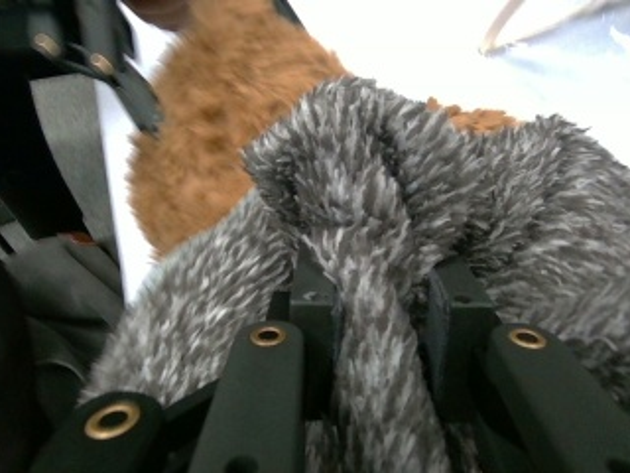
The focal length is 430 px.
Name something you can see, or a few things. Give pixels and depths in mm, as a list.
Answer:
- brown toy (219, 109): 164 mm

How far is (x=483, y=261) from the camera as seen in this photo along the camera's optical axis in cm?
9.6

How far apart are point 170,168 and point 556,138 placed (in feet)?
0.447

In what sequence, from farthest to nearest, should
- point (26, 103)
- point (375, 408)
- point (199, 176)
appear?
1. point (26, 103)
2. point (199, 176)
3. point (375, 408)

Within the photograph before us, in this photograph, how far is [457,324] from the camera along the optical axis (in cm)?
7.3

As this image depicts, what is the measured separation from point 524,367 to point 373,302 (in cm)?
2.7

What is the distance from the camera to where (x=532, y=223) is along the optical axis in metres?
0.099

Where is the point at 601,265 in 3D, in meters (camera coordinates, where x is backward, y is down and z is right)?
(-0.092, 0.006, 0.063)

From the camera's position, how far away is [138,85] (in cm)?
17.9

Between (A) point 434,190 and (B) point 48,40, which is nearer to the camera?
(A) point 434,190

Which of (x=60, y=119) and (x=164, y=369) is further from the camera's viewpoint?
(x=60, y=119)

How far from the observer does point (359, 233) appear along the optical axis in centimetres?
8.5

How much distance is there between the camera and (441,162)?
0.088 meters

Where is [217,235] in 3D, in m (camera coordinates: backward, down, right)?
(-0.112, 0.000, -0.025)

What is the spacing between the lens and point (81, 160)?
1317 millimetres

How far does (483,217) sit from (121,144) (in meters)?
0.299

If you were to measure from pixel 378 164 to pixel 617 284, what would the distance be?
0.054 m

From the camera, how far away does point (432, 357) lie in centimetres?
8.0
